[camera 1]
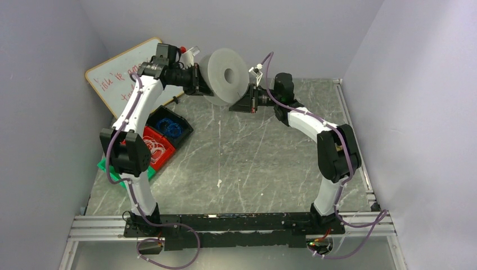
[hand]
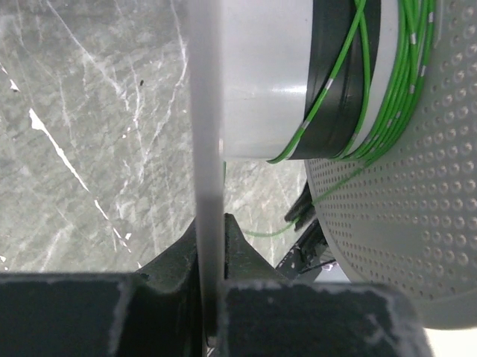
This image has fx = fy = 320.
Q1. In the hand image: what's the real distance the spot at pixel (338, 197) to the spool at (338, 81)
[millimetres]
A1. 58 millimeters.

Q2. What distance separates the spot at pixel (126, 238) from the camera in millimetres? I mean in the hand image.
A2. 393 millimeters.

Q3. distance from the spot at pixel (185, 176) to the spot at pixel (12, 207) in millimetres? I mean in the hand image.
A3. 206 millimeters.

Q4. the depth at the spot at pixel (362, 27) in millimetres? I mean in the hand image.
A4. 91 millimeters.

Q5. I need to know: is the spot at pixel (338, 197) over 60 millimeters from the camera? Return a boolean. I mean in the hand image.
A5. True

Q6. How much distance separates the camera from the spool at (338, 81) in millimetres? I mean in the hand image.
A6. 96 millimeters.

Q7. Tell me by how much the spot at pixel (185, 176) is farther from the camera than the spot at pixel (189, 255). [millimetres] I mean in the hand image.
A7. 355 millimeters.

